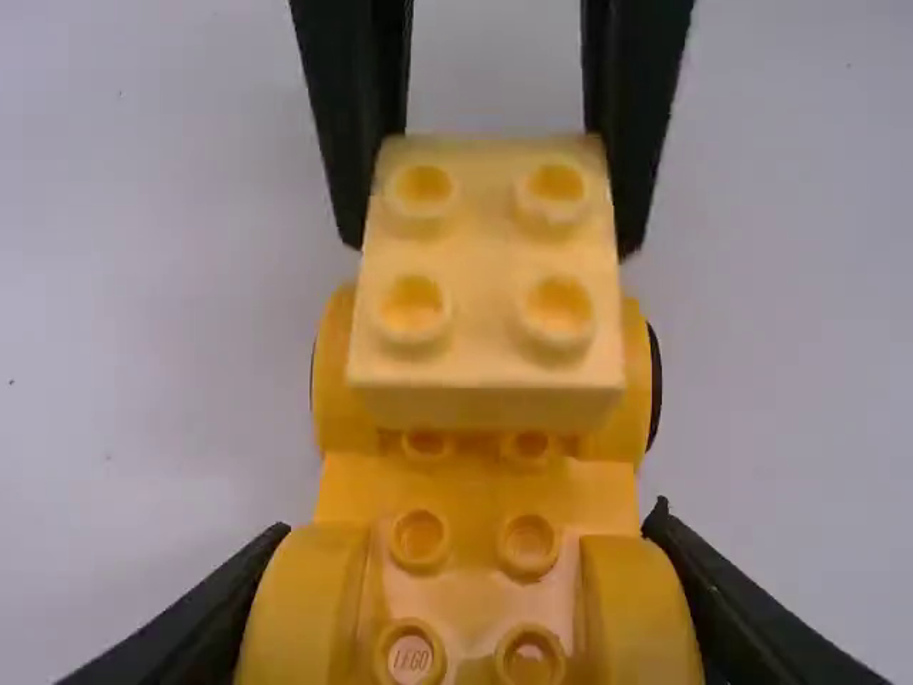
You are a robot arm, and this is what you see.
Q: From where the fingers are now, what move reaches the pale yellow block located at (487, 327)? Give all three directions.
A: right: 0.2 centimetres, up: 4.6 centimetres, back: 1.1 centimetres
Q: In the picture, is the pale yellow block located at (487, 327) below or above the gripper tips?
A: above
